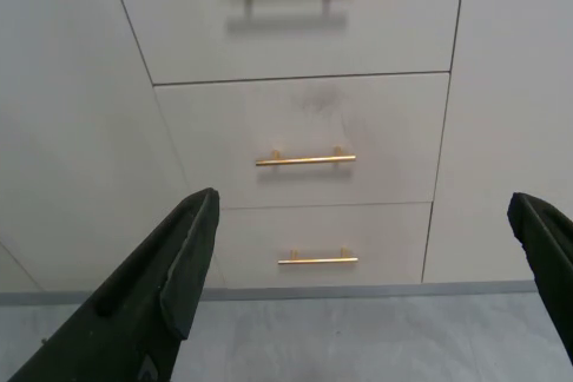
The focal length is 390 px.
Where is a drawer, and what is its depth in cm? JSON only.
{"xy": [211, 40], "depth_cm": 47.4}
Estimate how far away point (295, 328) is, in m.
0.843
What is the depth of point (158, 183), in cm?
62.6
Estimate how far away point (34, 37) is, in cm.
47.3
